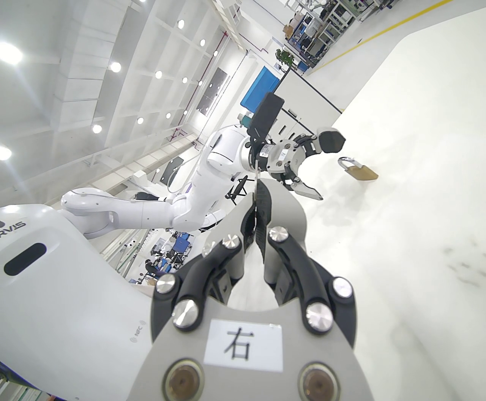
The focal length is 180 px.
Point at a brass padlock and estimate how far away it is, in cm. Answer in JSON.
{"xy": [362, 173], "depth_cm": 29.6}
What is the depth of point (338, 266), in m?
0.262
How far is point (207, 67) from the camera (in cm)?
519.6
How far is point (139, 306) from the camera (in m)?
0.345
